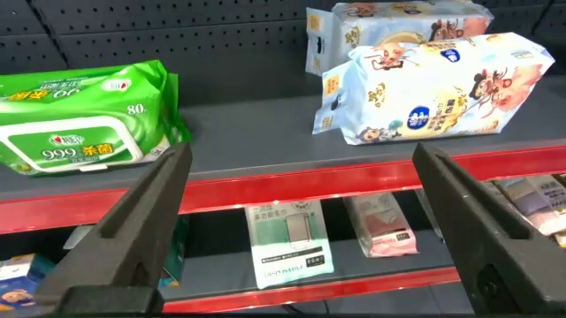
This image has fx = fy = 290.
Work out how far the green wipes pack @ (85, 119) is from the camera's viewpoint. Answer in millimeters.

Maybe 276 mm.

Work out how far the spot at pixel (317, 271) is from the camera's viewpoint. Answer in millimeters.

Maybe 634 mm.

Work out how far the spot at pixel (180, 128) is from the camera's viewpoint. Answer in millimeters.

Maybe 352 mm.

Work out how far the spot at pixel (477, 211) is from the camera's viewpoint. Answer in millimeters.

Maybe 90 mm.

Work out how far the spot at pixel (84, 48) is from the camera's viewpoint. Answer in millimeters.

Maybe 482 mm.

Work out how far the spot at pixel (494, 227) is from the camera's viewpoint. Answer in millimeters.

Maybe 85 mm.

